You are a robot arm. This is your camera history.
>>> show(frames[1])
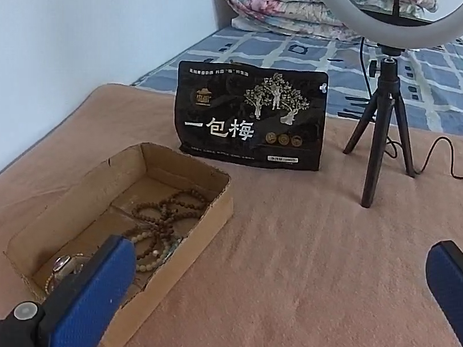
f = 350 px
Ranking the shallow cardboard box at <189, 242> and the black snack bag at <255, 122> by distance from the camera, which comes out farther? Farther: the black snack bag
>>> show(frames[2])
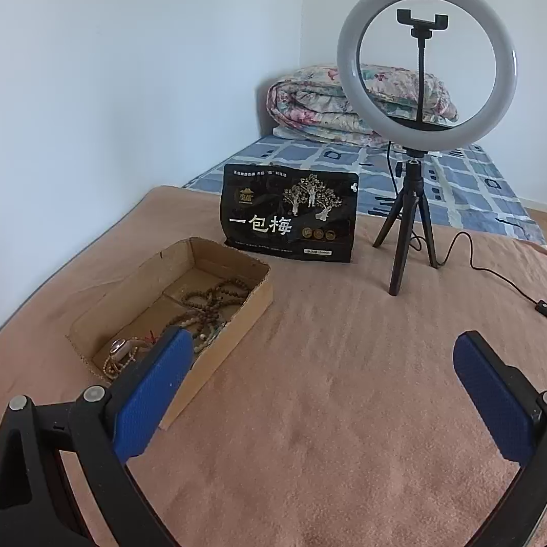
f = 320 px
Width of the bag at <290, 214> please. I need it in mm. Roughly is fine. The bag at <290, 214>: about 153 millimetres.
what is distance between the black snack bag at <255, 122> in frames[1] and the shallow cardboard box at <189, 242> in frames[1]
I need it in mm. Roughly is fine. ~234 millimetres
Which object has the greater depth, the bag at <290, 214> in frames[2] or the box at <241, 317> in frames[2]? It's the bag.
